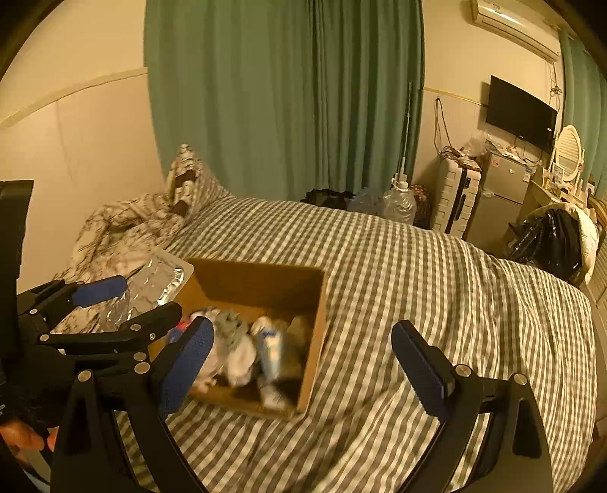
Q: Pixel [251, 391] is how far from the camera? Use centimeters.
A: roughly 28.1cm
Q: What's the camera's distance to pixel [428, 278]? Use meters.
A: roughly 0.401m
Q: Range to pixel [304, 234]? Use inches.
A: roughly 20.8in
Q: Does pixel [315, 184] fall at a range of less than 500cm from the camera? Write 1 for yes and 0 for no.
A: 1
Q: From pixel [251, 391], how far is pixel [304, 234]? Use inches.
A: roughly 13.8in
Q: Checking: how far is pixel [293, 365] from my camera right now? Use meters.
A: roughly 0.267m
